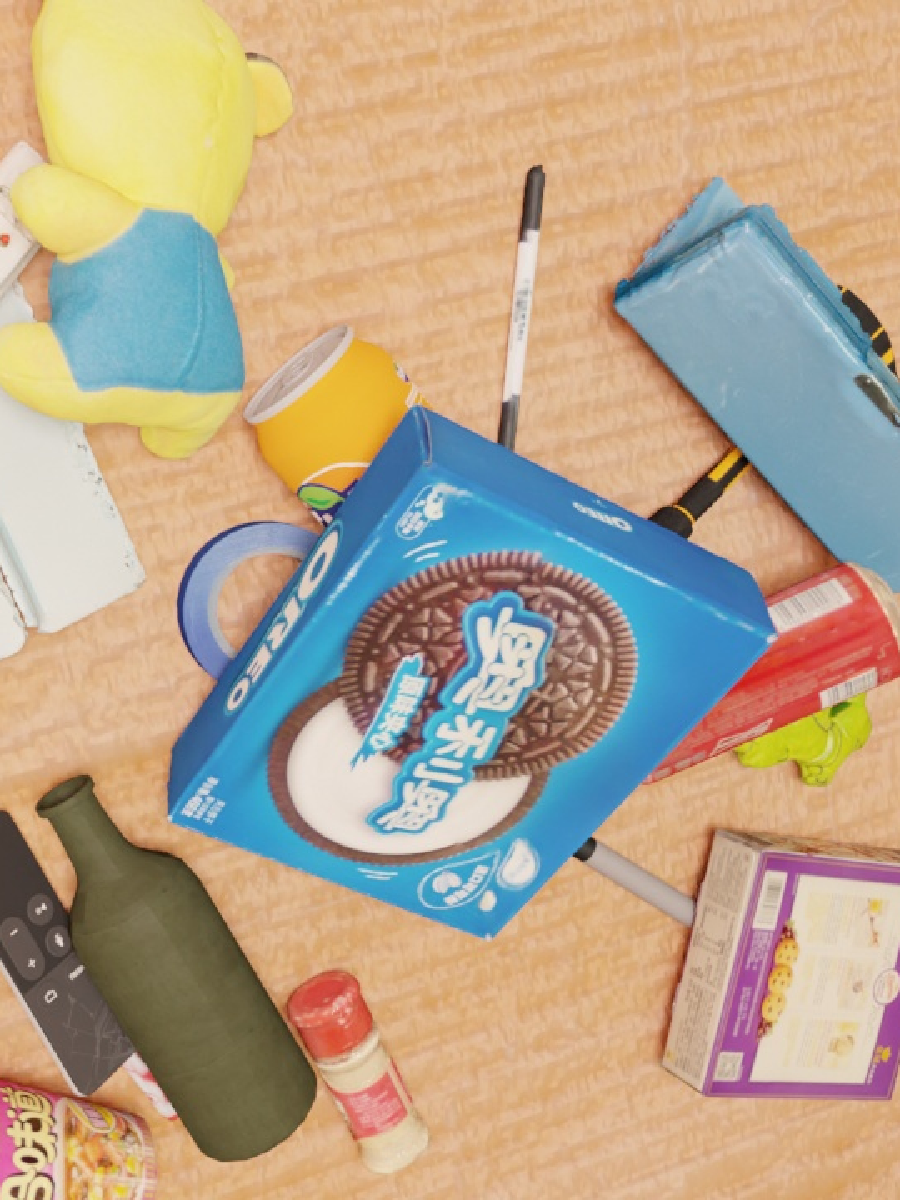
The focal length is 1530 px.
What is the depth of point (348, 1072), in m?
0.794
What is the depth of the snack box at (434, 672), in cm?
73.5
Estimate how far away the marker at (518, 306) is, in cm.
79.9
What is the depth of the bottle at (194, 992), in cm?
76.2
